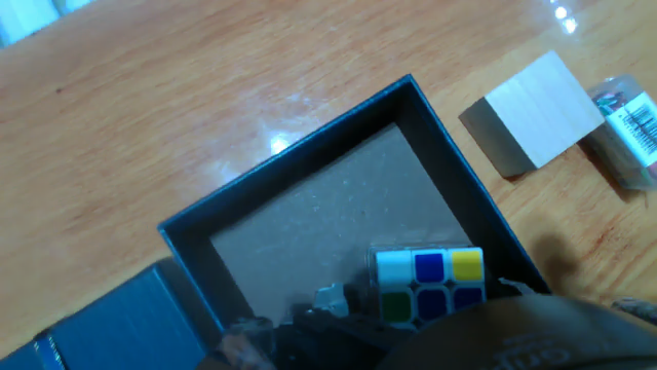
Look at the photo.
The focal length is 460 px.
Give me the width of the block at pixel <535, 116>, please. 0.060 m.
